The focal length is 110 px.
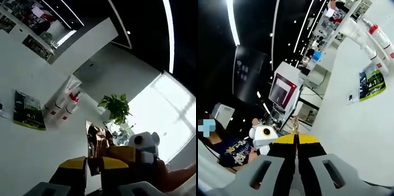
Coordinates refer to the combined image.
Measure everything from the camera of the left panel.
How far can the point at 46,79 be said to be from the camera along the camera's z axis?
0.648 m

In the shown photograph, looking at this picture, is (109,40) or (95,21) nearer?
(95,21)

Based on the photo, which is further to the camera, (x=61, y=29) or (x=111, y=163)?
(x=61, y=29)

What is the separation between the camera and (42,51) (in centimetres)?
312.3

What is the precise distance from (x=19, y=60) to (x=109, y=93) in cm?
251.6

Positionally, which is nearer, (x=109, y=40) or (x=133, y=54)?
(x=109, y=40)

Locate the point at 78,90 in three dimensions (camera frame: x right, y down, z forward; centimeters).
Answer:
(-7.4, -2.7, 39.8)

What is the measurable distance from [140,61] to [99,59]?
1.342m

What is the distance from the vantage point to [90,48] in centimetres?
272.9

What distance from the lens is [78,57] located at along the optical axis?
2.726 m

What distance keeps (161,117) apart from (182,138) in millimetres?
729

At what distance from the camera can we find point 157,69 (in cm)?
260.8

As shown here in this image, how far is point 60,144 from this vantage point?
0.319 meters

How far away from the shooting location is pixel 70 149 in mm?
346

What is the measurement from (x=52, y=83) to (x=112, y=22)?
2.868 metres

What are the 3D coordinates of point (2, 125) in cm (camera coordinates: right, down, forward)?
(-22.7, 5.9, 17.5)

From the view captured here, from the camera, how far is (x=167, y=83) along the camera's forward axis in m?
2.355

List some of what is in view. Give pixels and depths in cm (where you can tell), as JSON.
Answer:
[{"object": "dark green sachet", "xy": [29, 111], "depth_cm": 30.0}, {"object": "potted plant", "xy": [116, 108], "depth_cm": 114.2}, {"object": "gold-brown foil sachet", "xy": [98, 137]}, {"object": "clear bag", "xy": [72, 84]}]
